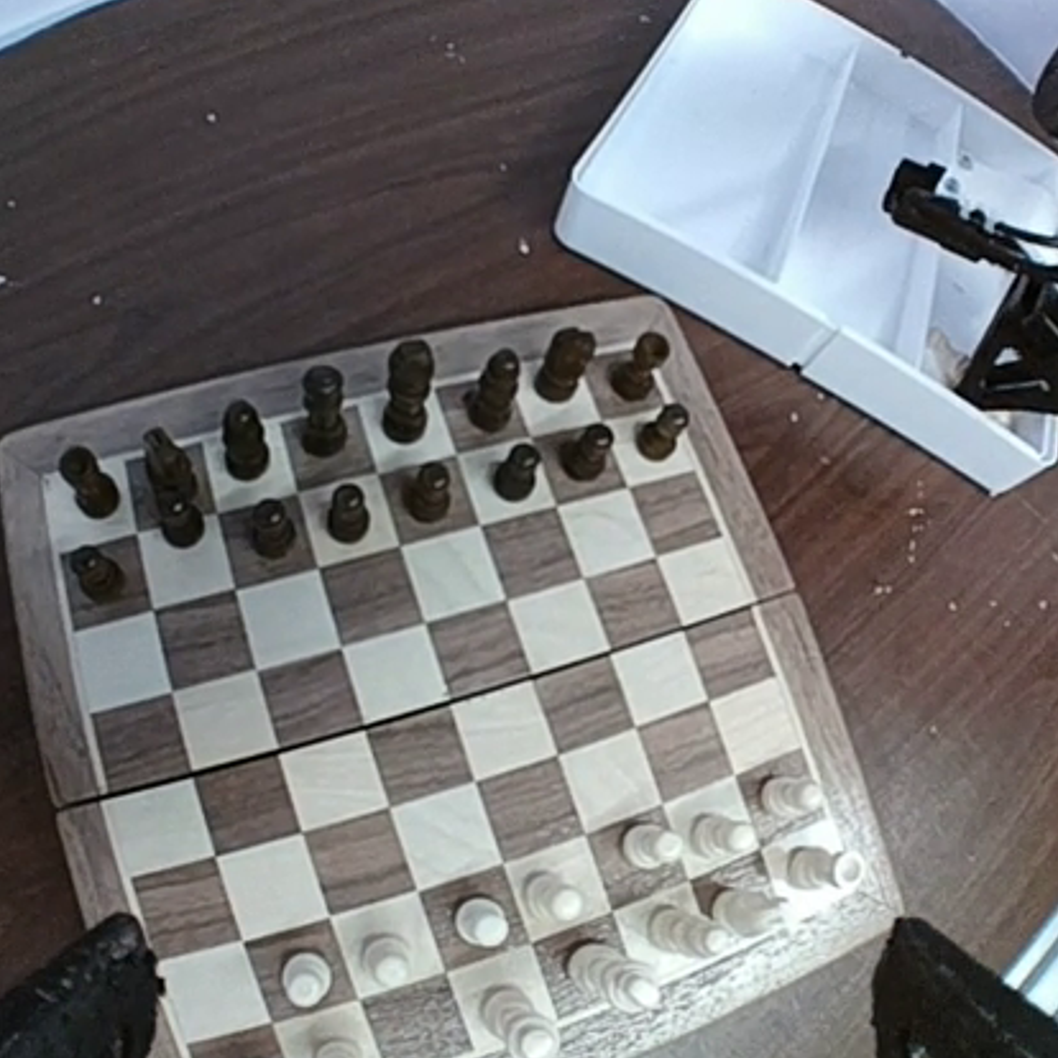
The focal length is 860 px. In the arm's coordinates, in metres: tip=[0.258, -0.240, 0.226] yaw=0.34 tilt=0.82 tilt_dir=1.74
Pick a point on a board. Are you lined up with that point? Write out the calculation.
Board: pixel (323, 744)
Spot straight below the gripper: (413, 904)
Offset right in the image ≈ -0.032 m
Offset up in the image ≈ 0.053 m
Image right, in the arm's axes = (cos(yaw), sin(yaw)) = (cos(0.34), sin(0.34)) = (0.943, 0.333)
Image up, in the arm's axes = (-sin(yaw), cos(yaw)) = (-0.333, 0.943)
Move = offset right × image right + offset up × image up = -0.032 × (0.943, 0.333) + 0.053 × (-0.333, 0.943) = (-0.048, 0.039) m
Target = tip + move = (0.258, -0.240) + (-0.048, 0.039) = (0.210, -0.201) m
Distance to move = √((-0.048)² + 0.039²) = 0.062 m
Lined up (within 0.02 m)? 0.062 ≥ 0.02, so no
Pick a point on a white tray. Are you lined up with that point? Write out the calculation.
White tray: pixel (732, 182)
Spot straight below the gripper: (413, 904)
Offset right in the image ≈ 0.155 m
Offset up in the image ≈ 0.356 m
Image right, in the arm's axes = (cos(yaw), sin(yaw)) = (cos(0.34), sin(0.34)) = (0.943, 0.333)
Image up, in the arm's axes = (-sin(yaw), cos(yaw)) = (-0.333, 0.943)
Move = offset right × image right + offset up × image up = 0.155 × (0.943, 0.333) + 0.356 × (-0.333, 0.943) = (0.028, 0.387) m
Target = tip + move = (0.258, -0.240) + (0.028, 0.387) = (0.286, 0.147) m
Distance to move = √(0.028² + 0.387²) = 0.388 m
Lined up (within 0.02 m)? 0.388 ≥ 0.02, so no
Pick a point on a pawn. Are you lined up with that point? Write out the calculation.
Pawn: pixel (629, 374)
Spot straight below the gripper: (413, 904)
Offset right in the image ≈ 0.076 m
Offset up in the image ≈ 0.201 m
Image right, in the arm's axes = (cos(yaw), sin(yaw)) = (cos(0.34), sin(0.34)) = (0.943, 0.333)
Image up, in the arm's axes = (-sin(yaw), cos(yaw)) = (-0.333, 0.943)
Move = offset right × image right + offset up × image up = 0.076 × (0.943, 0.333) + 0.201 × (-0.333, 0.943) = (0.005, 0.215) m
Target = tip + move = (0.258, -0.240) + (0.005, 0.215) = (0.263, -0.025) m
Distance to move = √(0.005² + 0.215²) = 0.215 m
Lined up (within 0.02 m)? 0.215 ≥ 0.02, so no
